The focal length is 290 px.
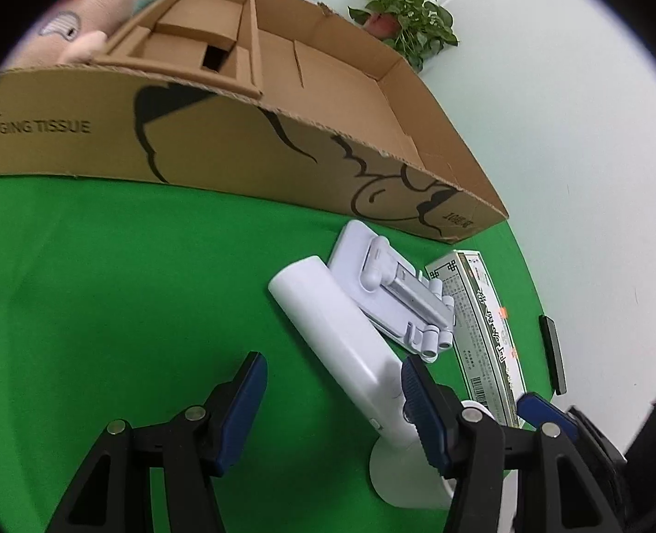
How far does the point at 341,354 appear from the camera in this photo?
0.125m

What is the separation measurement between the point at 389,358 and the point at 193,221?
0.121 m

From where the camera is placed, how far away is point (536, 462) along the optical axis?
47mm

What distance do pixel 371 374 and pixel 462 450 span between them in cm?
6.5

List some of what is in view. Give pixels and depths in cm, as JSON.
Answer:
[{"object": "white hair dryer", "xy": [346, 333], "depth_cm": 12.7}, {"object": "cardboard box", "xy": [258, 148], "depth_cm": 12.4}]

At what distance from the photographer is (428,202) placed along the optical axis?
198 millimetres

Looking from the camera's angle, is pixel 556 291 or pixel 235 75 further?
pixel 556 291

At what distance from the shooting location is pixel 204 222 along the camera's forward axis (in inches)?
5.47

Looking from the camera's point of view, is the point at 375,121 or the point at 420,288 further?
the point at 375,121

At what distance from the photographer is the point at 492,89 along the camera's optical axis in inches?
24.69

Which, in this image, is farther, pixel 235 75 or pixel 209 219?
pixel 209 219

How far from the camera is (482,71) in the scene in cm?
64.5

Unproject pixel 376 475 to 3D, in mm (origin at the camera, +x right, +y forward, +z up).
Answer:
(26, 122, -113)

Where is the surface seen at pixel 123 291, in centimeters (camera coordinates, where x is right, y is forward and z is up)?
(-9.0, 10.1, -1.0)

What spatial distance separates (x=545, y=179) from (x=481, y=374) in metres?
0.614

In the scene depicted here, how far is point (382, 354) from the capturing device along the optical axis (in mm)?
130

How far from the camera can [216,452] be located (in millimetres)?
59
